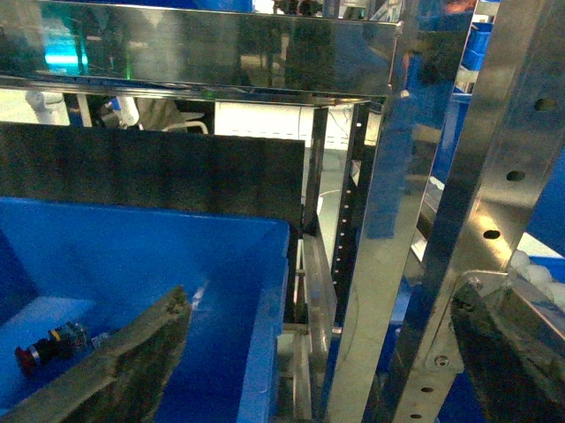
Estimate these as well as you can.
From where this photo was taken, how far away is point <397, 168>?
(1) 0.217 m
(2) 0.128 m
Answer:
1
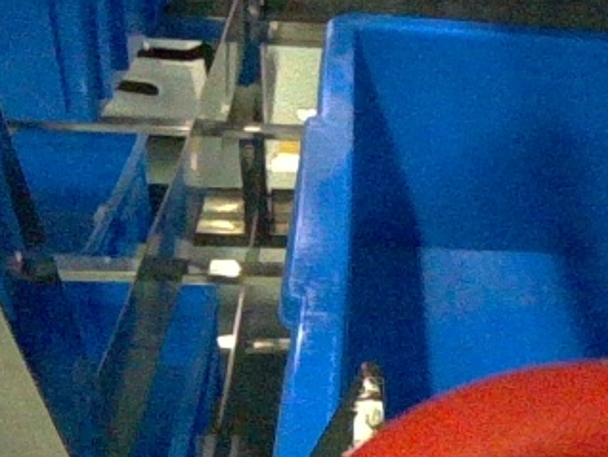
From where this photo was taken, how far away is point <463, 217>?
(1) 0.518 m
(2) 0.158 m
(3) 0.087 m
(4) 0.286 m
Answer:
1
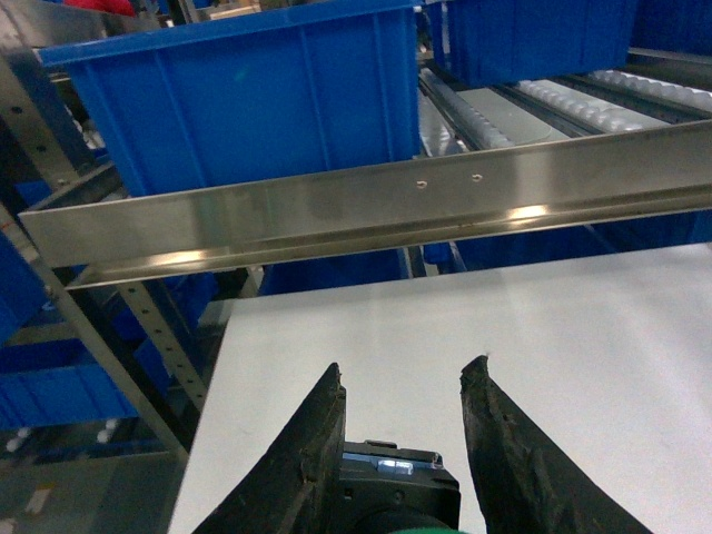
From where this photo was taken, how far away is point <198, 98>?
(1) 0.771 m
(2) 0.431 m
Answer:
2
